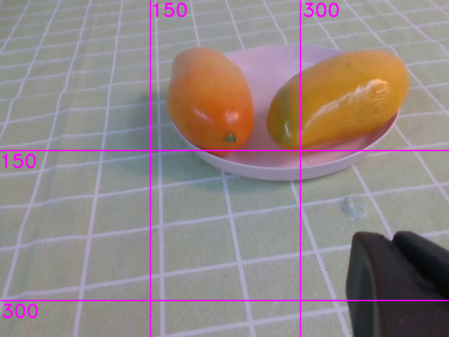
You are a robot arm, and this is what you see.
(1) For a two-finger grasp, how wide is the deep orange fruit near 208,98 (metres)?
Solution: 0.063 m
